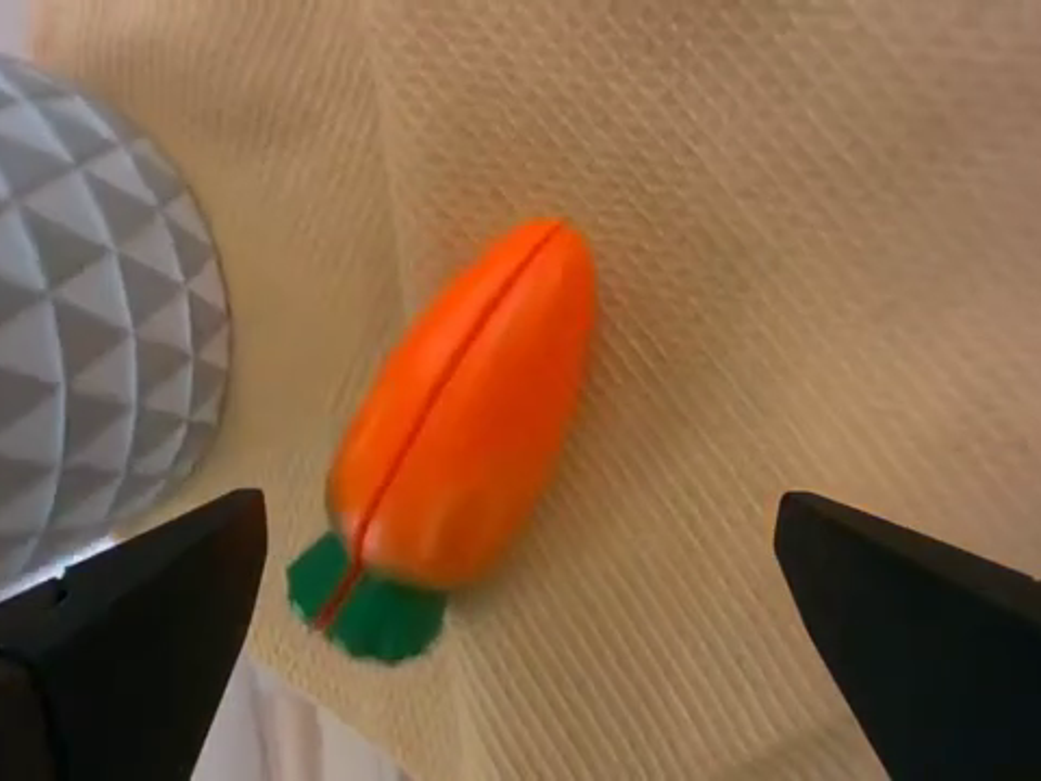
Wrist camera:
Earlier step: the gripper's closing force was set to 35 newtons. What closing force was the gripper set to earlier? The closing force was set to 35 newtons.
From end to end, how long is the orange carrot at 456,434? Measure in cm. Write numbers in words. Ten centimetres.
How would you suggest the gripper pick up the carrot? Line the jaws up across the carrot's orange body and squeeze gently so it doesn't slip out.
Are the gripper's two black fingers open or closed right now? They are open, with a wide gap between them.
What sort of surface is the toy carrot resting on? A tan, ribbed cloth.
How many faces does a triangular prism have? A triangular prism has five faces.
